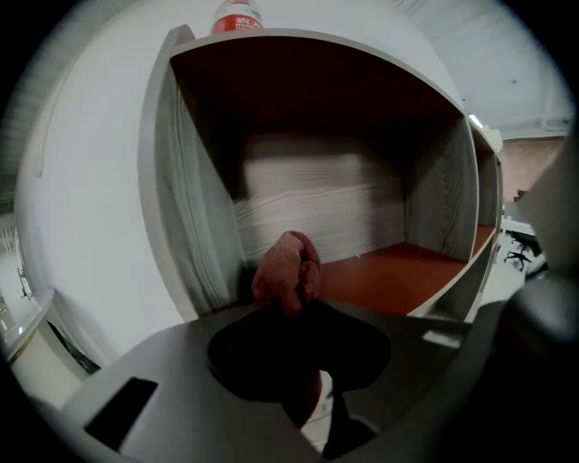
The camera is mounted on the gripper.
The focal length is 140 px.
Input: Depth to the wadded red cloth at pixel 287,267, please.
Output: 3.8 inches
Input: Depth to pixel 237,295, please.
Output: 4.9 inches
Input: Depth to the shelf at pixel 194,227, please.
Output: 3.0 inches
